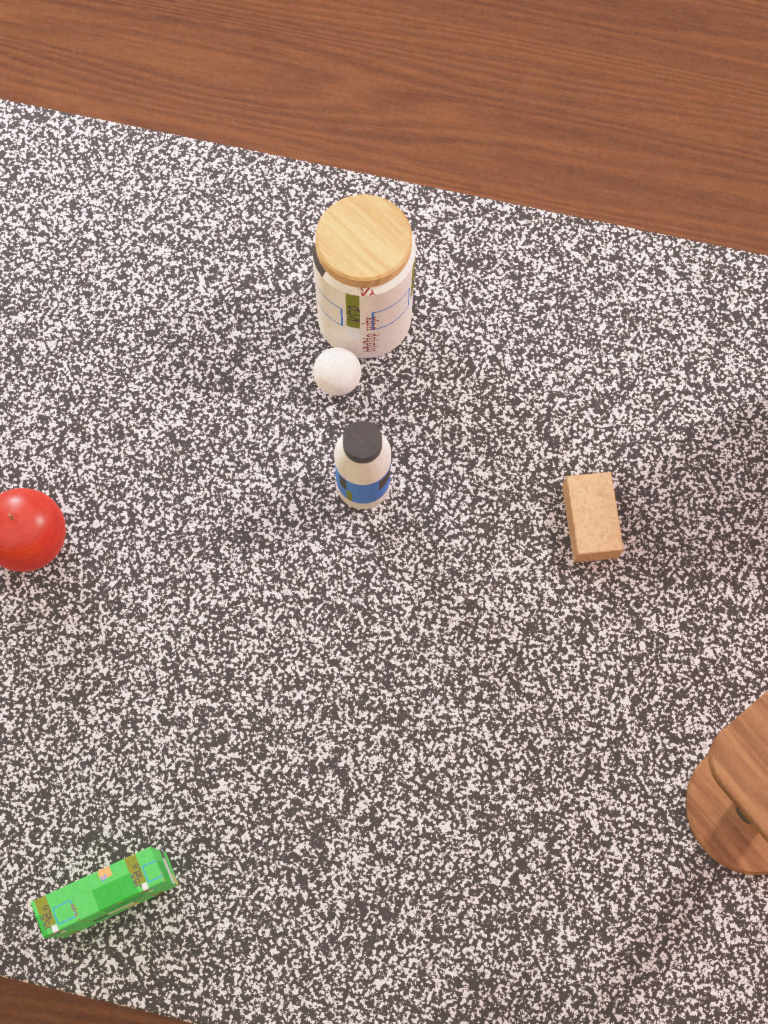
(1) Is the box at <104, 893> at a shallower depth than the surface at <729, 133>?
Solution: Yep.
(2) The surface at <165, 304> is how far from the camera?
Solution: 45.0 in.
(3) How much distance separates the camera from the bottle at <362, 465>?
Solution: 39.7 in.
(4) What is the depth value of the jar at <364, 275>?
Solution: 39.2 in.
